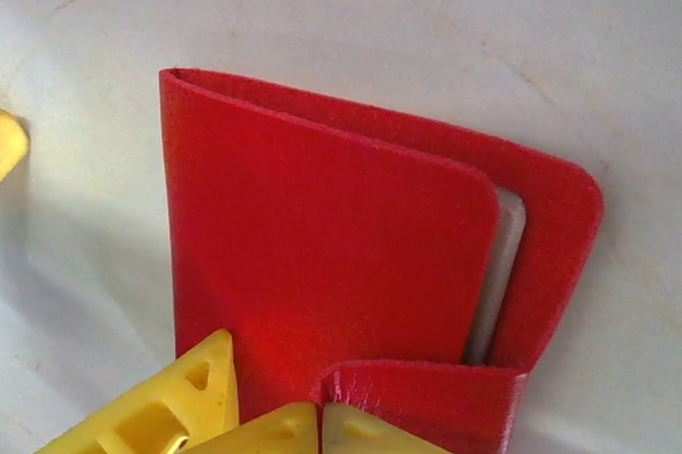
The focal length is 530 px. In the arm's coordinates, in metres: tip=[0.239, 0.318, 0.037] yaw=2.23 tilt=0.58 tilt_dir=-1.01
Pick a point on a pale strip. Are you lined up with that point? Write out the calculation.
Pale strip: at (502, 268)
Going straight down, the gripper lands at: (353, 393)
Gap right in the picture ≈ 0.022 m
Gap up in the picture ≈ 0.031 m
Picture right, in the arm's axes = (cos(yaw), sin(yaw)) = (cos(2.23), sin(2.23)) = (-0.612, 0.790)
Picture up, in the arm's axes = (-sin(yaw), cos(yaw)) = (-0.790, -0.612)
Move = gap right * picture right + gap up * picture up = 0.022 * (-0.612, 0.790) + 0.031 * (-0.790, -0.612) = (-0.038, -0.002) m
New position = tip + move = (0.239, 0.318) + (-0.038, -0.002) = (0.201, 0.316) m
Length of the move = sqrt((-0.038)^2 + (-0.002)^2) = 0.038 m
Lined up (within 0.02 m)? 0.038 >= 0.02, so no
